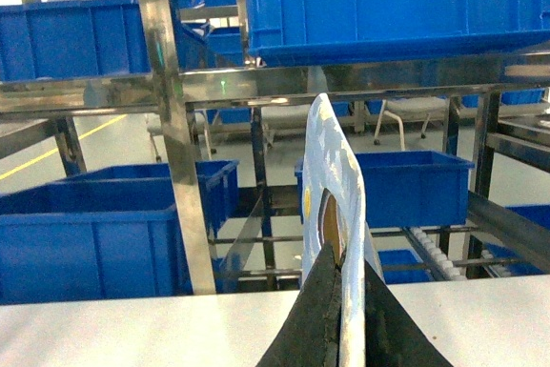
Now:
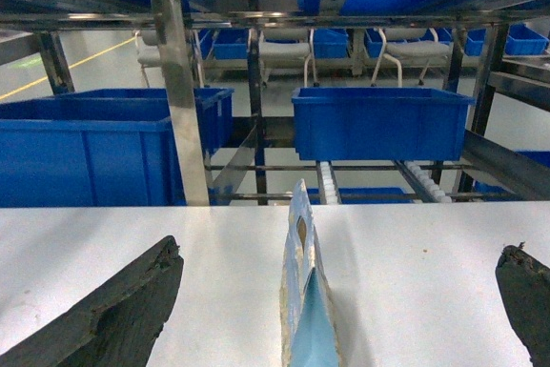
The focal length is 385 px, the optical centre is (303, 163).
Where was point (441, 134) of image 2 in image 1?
[445, 199]
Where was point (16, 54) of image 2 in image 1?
[33, 140]
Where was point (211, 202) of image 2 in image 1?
[217, 287]
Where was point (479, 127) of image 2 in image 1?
[483, 185]
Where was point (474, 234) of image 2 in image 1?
[484, 316]
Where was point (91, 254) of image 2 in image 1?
[98, 354]
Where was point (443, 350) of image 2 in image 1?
out of view
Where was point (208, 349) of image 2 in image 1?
out of view
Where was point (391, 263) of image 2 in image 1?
hidden
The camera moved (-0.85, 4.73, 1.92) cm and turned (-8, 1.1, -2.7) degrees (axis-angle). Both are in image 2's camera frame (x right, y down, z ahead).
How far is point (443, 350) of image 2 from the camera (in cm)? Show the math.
Same point in image 1: out of view, so can't triangulate
Estimated depth ≈ 38.2 cm
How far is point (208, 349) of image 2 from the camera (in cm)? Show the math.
Same point in image 1: out of view, so can't triangulate
Estimated depth ≈ 38.8 cm
